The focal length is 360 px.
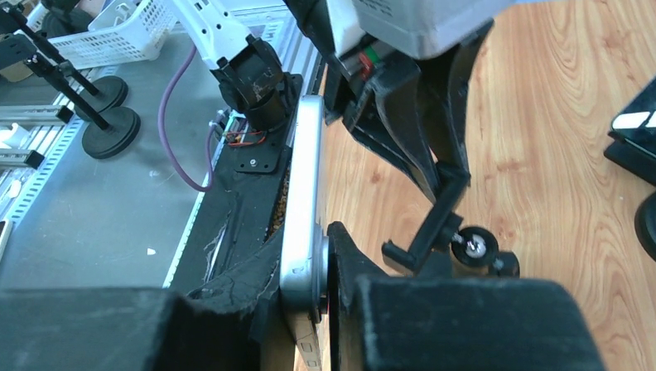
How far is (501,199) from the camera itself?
0.428 metres

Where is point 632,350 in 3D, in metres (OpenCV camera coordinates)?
(0.282, 0.153, 0.327)

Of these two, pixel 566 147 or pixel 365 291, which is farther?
pixel 566 147

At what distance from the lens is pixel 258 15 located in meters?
0.751

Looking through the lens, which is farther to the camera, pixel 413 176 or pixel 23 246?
pixel 23 246

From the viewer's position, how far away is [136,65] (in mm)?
765

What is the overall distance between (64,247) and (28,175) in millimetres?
217

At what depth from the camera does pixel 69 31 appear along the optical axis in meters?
0.712

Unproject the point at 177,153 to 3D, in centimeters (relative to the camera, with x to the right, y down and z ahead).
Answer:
(-25.5, -5.4, 60.1)

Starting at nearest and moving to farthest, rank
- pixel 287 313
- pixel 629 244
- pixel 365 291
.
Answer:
pixel 365 291 → pixel 287 313 → pixel 629 244

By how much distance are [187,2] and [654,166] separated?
1.821ft

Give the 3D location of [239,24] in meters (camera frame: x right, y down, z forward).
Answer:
(-0.110, -0.201, 0.440)

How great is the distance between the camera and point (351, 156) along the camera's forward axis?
0.514m

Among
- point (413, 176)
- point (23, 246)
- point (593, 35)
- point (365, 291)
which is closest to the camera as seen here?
point (365, 291)

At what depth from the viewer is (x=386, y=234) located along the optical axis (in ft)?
1.448

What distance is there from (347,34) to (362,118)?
73 millimetres

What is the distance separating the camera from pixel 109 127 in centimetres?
65.3

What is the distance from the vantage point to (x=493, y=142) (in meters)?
0.469

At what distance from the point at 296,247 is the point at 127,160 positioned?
642 mm

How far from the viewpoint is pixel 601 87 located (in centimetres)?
47.0

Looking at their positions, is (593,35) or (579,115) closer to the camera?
(579,115)

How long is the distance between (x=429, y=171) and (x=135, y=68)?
765 millimetres

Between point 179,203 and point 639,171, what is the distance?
60.0 centimetres
